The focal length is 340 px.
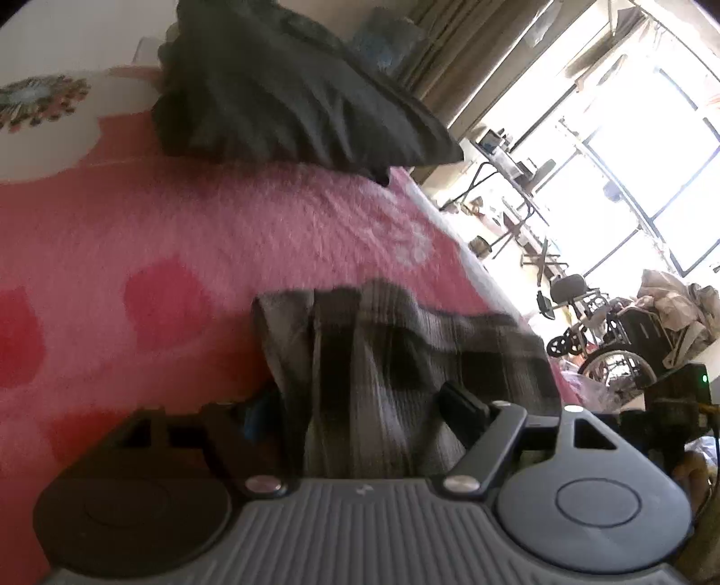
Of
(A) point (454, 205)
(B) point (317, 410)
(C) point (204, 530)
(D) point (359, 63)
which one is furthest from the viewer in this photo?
(A) point (454, 205)

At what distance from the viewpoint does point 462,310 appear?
28.3 cm

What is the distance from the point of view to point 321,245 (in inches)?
8.96

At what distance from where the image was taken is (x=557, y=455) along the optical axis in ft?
0.204

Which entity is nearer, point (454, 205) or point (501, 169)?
point (501, 169)

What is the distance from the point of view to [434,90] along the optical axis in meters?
1.052

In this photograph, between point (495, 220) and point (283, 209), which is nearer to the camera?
point (283, 209)

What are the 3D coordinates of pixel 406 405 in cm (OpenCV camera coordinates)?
(2.0, 4.1, 13.4)

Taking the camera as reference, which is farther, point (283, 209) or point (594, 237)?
point (594, 237)

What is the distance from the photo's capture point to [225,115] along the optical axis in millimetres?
164

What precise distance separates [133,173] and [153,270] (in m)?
0.089

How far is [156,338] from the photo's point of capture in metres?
0.123

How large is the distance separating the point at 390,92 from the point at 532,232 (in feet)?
8.766

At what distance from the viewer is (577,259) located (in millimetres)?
2428

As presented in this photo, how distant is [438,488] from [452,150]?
32.1 centimetres

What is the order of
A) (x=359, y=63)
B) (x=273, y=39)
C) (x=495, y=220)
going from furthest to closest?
(x=495, y=220), (x=359, y=63), (x=273, y=39)

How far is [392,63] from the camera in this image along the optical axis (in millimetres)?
960

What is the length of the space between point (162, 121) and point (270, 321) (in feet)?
0.511

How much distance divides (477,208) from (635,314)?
4.211 feet

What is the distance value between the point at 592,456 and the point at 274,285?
0.548ft

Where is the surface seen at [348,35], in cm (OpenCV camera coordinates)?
(-4.4, -106.4, 96.6)

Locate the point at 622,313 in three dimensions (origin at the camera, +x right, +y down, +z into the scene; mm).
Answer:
(1365, 32, 1310)

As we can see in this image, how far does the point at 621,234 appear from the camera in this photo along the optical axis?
208.8 cm
